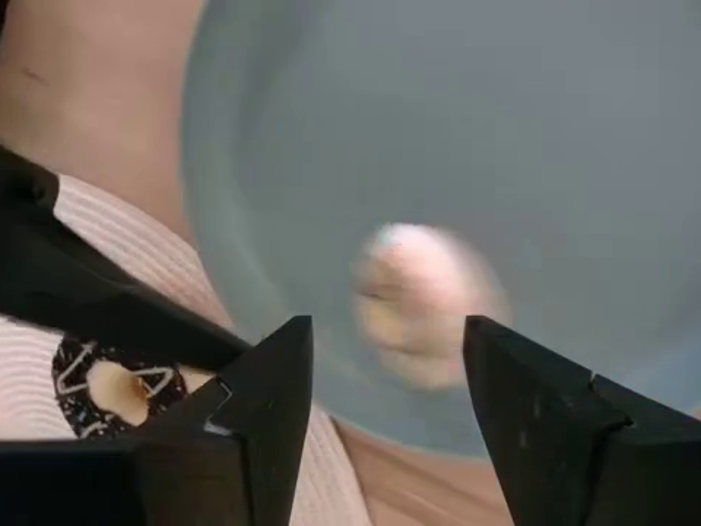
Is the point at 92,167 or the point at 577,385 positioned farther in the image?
the point at 92,167

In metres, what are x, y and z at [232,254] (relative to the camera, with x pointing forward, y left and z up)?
(0.181, 0.045, 0.003)

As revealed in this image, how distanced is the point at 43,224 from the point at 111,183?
11.0 cm

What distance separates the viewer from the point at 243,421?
6.1 cm

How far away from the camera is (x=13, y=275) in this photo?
0.08 meters

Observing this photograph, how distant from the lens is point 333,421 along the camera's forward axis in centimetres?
18.8

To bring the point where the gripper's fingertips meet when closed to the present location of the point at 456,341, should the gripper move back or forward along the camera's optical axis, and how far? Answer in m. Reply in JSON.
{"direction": "forward", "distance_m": 0.044}

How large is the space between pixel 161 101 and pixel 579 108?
0.15 meters

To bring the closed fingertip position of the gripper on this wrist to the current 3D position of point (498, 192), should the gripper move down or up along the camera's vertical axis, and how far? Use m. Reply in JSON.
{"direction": "up", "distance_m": 0.040}

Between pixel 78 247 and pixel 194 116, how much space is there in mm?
81

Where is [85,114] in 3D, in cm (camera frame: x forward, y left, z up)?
(19.5, 11.0, 6.1)

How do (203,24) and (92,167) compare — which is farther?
(92,167)

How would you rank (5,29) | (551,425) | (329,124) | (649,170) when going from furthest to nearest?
(5,29) > (329,124) > (649,170) > (551,425)

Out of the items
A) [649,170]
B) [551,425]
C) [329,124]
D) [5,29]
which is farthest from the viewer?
[5,29]

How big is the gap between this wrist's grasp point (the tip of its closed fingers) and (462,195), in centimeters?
5.8

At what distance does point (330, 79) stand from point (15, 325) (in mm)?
214

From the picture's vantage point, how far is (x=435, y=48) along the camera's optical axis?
0.451ft

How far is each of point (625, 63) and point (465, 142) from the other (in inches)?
1.77

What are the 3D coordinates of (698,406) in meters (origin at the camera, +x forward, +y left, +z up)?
(0.131, -0.098, -0.040)

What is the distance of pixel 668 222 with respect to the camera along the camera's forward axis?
12.7cm

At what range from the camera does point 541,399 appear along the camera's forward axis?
7.2cm

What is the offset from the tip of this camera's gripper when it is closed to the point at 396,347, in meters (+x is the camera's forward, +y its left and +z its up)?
(0.053, -0.005, -0.010)

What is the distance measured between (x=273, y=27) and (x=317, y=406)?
0.14m

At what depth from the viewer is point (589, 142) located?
12.9cm

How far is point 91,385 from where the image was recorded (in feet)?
0.60

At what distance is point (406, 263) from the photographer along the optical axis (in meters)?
0.15
